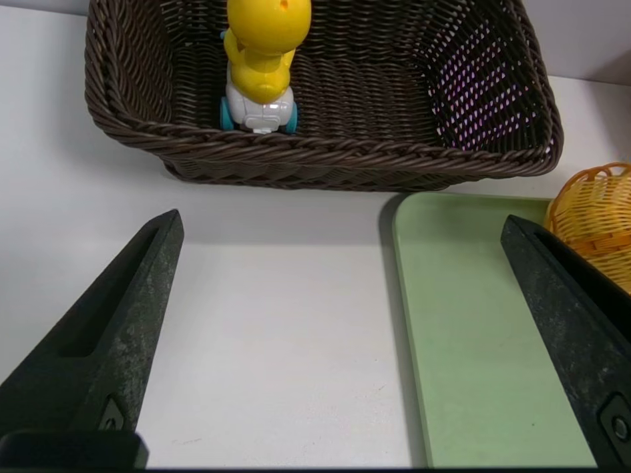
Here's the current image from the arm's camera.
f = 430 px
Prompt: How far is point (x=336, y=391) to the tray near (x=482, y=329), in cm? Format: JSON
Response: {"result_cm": 12.4}

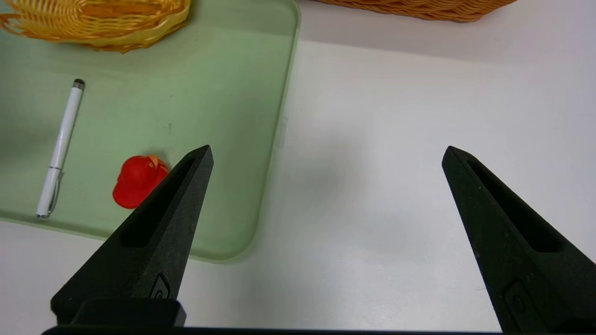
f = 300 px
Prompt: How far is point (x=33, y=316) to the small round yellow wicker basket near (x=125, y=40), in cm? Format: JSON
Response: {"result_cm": 26.3}

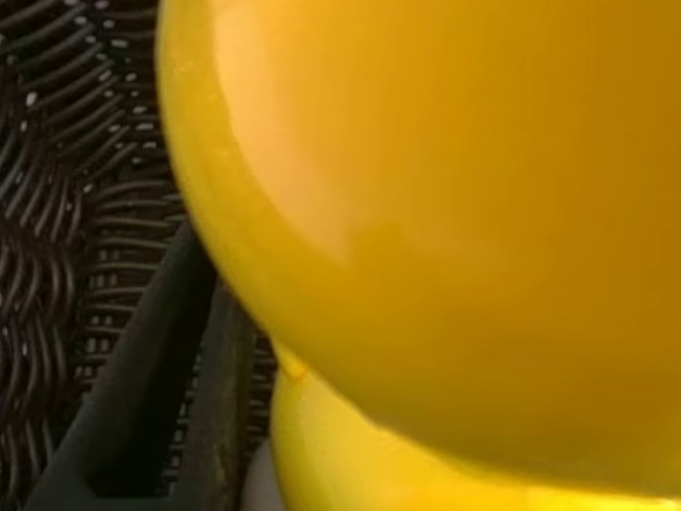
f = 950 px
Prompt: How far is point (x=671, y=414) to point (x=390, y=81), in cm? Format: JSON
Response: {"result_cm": 2.9}

